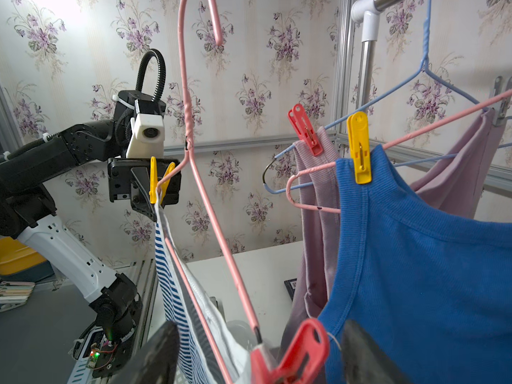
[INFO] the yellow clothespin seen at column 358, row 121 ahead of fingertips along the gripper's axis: 14.7 cm
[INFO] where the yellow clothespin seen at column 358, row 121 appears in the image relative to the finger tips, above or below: above
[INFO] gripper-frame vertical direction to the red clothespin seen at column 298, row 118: up
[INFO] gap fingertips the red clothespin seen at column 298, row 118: 22.0 cm
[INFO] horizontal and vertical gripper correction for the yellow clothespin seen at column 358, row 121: right 8.4 cm and up 5.1 cm
